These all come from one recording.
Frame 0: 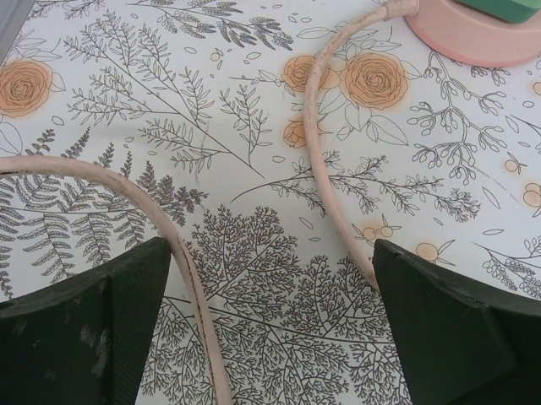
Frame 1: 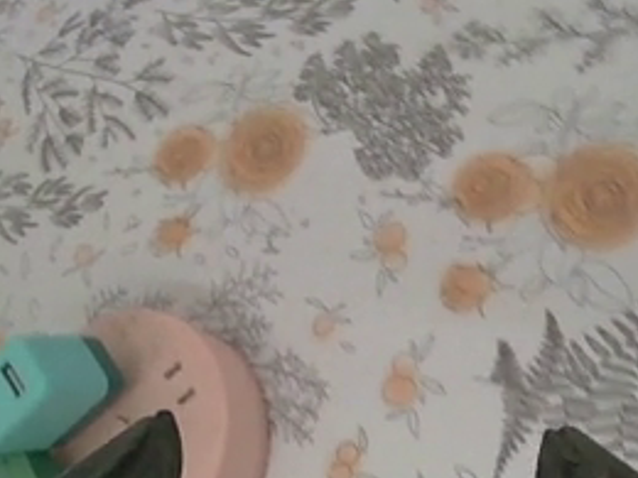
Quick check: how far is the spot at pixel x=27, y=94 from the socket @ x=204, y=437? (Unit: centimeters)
Estimated: 24.0 cm.
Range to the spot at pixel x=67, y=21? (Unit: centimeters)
50.9 cm, roughly.
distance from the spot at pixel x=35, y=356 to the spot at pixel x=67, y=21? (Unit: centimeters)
Roughly 24.0 cm.
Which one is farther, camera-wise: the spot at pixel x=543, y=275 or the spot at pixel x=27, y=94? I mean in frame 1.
Looks like the spot at pixel x=27, y=94.
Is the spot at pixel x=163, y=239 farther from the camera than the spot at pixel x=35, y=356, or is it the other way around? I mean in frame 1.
Looks like the spot at pixel x=163, y=239.
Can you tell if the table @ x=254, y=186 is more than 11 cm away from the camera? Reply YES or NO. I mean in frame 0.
YES
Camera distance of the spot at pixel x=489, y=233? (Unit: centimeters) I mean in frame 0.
About 17.2 cm from the camera.
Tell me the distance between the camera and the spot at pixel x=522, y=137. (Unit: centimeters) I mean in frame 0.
18.5 cm from the camera.
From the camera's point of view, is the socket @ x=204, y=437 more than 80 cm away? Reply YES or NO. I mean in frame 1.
NO
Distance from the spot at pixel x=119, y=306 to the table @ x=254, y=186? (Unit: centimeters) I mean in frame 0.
Around 9.9 cm.
